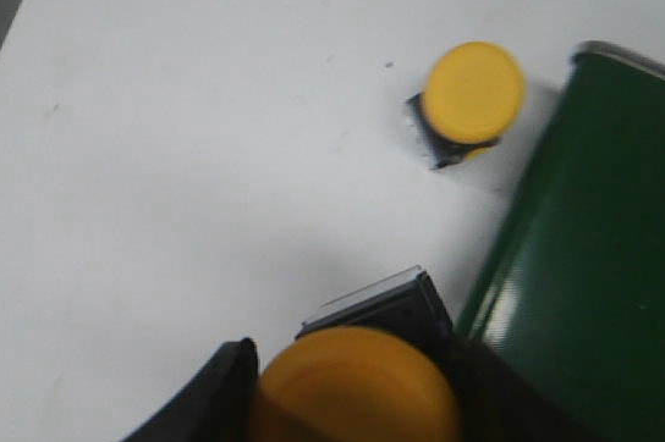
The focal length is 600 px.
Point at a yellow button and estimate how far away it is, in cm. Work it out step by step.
Pixel: (473, 94)
Endpoints: (436, 130), (510, 56)
Span in the image = sqrt((510 - 436)**2 + (130 - 56)**2) = 105 px
Physical span ~ 4.0 cm
Depth = focal length * physical span / span in the image = 600 * 4.0 / 105 = 22.9 cm
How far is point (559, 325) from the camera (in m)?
0.24
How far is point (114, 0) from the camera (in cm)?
30.8
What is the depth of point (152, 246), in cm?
30.6
